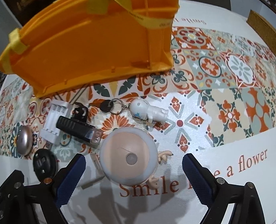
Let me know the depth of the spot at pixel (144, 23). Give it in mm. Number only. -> 102
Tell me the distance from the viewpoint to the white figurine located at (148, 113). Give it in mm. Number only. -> 155
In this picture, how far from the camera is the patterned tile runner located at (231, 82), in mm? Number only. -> 184
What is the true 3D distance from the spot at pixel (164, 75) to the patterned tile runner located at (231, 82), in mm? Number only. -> 137
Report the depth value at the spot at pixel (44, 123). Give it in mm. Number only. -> 195
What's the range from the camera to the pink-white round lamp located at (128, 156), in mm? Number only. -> 128
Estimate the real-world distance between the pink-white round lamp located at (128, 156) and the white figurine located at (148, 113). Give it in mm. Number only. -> 59
